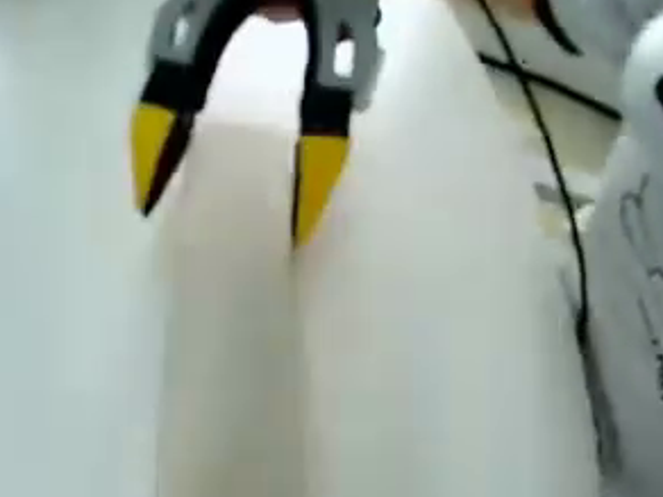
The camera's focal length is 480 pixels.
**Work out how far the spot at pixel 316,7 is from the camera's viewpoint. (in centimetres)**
Somewhere near 19.3 cm.

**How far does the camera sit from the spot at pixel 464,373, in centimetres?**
Roughly 21.7 cm from the viewpoint.

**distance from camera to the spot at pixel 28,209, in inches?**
9.3 in or so.

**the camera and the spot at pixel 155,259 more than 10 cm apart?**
yes

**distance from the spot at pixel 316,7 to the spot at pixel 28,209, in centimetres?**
approx 19.2 cm

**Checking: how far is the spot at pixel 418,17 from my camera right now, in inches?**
That's 20.7 in.

